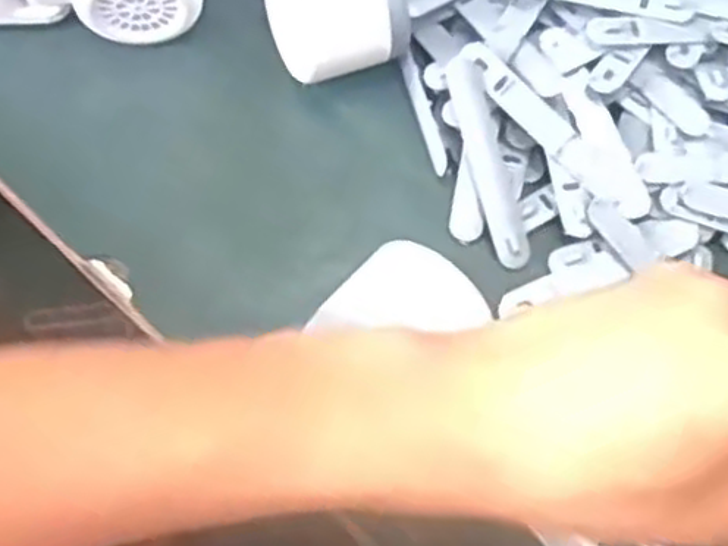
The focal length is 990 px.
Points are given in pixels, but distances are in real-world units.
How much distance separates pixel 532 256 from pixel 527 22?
11.1 cm

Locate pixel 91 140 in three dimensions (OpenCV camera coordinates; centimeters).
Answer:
(-12.6, -6.2, 45.9)

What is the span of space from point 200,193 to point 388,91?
100mm

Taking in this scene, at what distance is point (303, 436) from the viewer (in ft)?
0.943

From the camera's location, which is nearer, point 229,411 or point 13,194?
point 229,411

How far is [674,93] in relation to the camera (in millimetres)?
453

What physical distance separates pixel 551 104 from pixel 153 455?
9.91 inches

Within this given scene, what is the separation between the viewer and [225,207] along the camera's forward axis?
0.458 metres

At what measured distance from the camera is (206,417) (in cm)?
28.6

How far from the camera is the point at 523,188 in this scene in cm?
45.2

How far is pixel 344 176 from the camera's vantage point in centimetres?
46.0

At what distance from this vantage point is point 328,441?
0.943 ft

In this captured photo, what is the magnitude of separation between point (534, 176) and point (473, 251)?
0.157ft

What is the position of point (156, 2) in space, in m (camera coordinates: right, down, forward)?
(-0.097, -0.126, 0.452)

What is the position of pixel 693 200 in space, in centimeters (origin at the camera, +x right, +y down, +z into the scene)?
(14.7, -3.3, 43.7)

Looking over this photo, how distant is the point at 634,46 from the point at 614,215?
81 millimetres

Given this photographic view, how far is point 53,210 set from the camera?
0.446m

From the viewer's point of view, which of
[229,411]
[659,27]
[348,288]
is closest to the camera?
[229,411]

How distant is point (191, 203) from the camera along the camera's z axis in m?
0.458

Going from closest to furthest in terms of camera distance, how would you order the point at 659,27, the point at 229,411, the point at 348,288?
the point at 229,411 < the point at 348,288 < the point at 659,27

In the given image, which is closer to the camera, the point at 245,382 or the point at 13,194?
the point at 245,382

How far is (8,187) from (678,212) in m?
0.302
